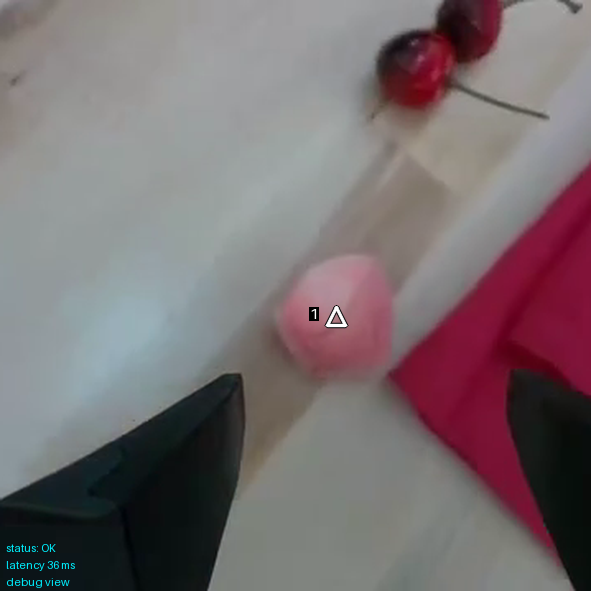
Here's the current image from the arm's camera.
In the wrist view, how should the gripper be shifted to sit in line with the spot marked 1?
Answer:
Left 0.007 meters, up 0.010 meters.
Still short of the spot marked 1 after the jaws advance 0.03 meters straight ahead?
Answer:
No.
